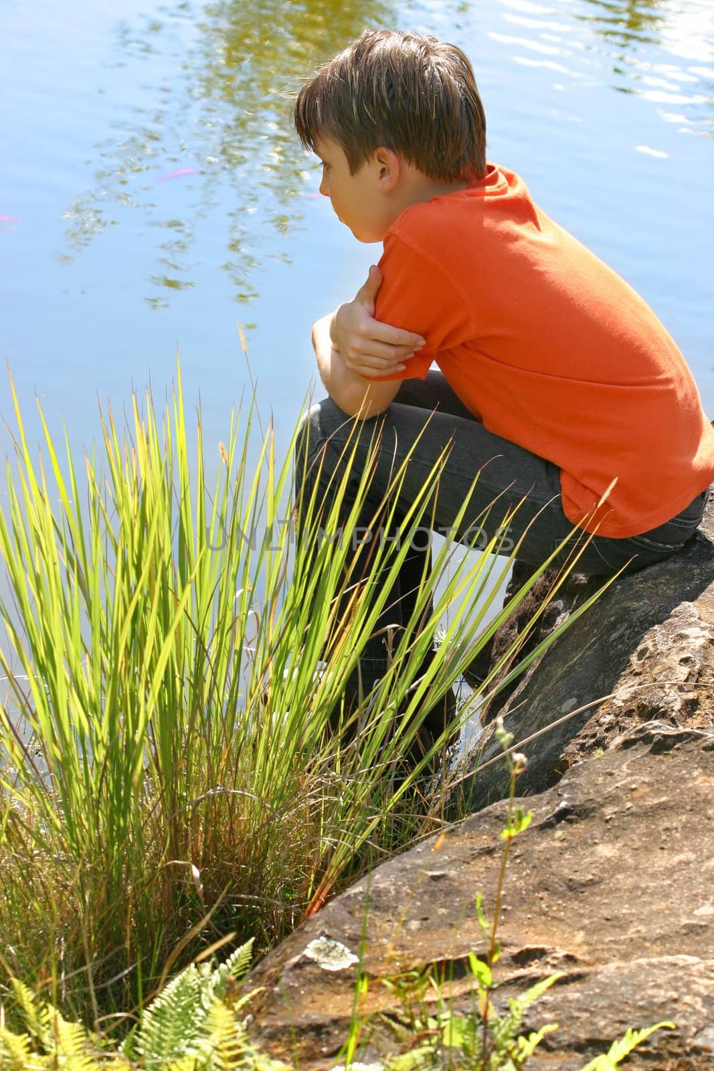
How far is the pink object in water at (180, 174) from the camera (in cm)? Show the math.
Opposite edges: (159, 179), (197, 169)
Real size ≈ 7.0 cm
Apparent size = √((197 − 159)² + (179 − 169)²) = 39 px
Focal length ≈ 2880 px
Depth = focal length × real size / apparent size = 2880 × 7.0 / 39 = 516.9 cm
